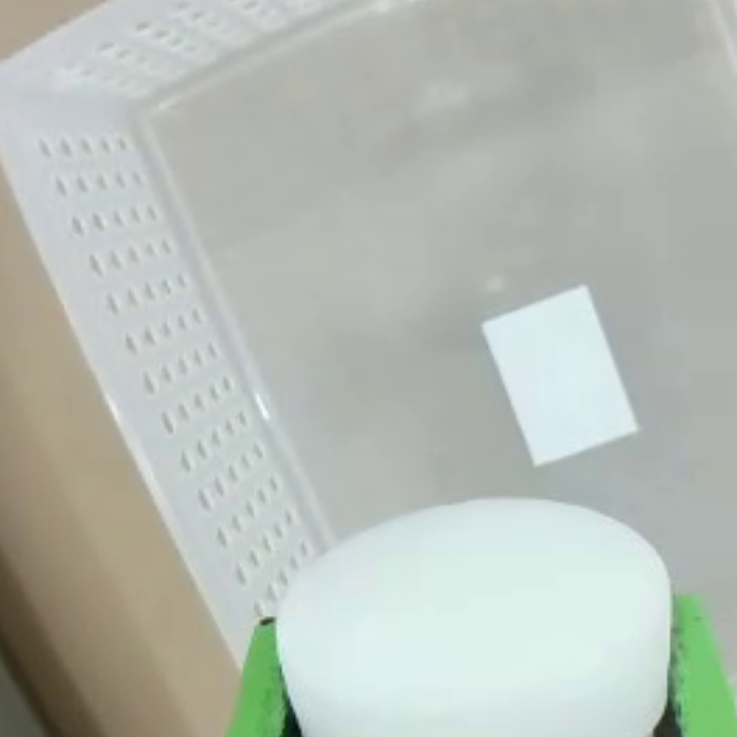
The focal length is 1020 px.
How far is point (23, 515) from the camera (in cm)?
34.6
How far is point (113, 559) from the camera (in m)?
0.348
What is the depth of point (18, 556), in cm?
35.0
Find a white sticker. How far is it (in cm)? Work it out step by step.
Location: (556, 375)
Endpoints: (533, 305), (586, 449)
Size in pixels = √((586 - 533)² + (449 - 305)²) = 153 px
True size ≈ 5.0 cm
Distance from the camera = focal length × true size / size in pixels = 1020 × 5.0 / 153 = 33.3 cm
